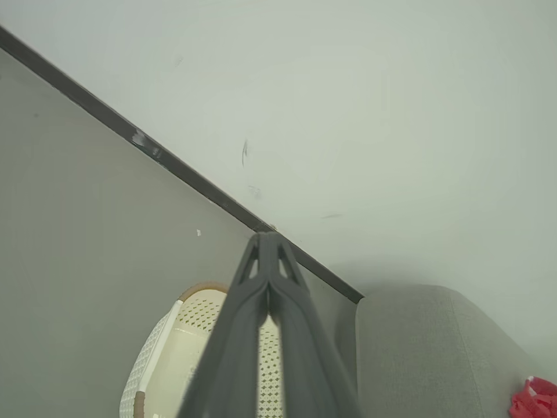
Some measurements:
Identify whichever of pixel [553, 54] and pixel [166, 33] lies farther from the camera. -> pixel [166, 33]
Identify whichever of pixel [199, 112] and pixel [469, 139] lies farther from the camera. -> pixel [199, 112]
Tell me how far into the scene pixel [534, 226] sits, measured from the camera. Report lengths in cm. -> 56.4
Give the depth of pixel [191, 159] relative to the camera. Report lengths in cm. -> 64.8
